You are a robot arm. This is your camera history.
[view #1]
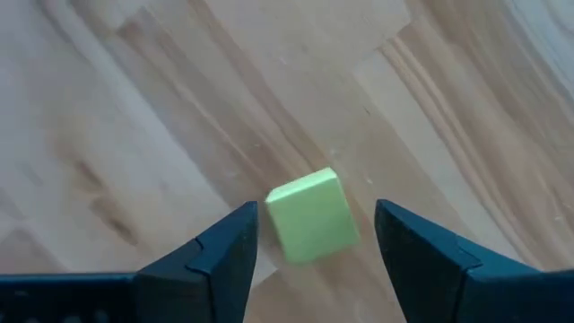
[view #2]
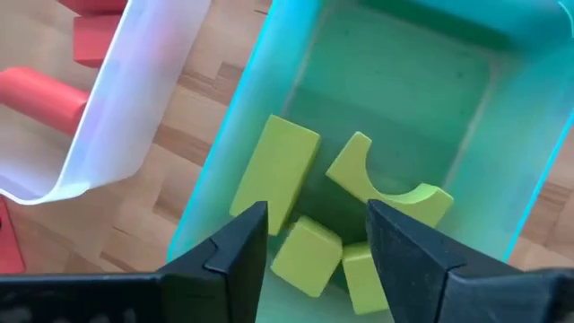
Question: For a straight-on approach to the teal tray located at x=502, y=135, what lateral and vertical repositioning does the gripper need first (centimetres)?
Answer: right by 10.4 centimeters and up by 1.5 centimeters

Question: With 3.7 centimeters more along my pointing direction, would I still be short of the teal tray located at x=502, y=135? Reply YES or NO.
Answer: YES

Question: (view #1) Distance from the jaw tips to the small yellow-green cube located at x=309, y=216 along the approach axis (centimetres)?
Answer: 0.5 centimeters

